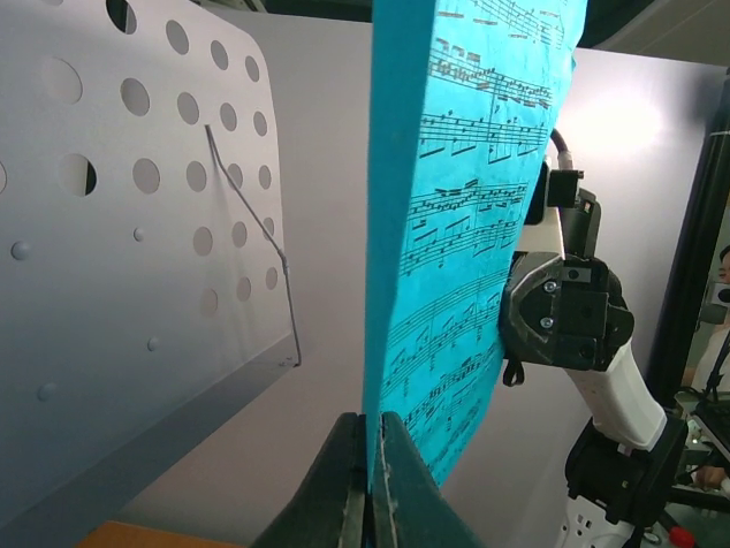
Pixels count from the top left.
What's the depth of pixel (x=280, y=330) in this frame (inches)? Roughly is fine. 16 inches.
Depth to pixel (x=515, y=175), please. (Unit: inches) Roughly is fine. 7 inches.
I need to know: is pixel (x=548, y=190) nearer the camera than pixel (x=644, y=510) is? Yes.
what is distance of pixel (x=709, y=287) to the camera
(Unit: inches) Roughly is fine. 30 inches.
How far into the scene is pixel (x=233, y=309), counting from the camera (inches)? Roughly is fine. 13 inches.
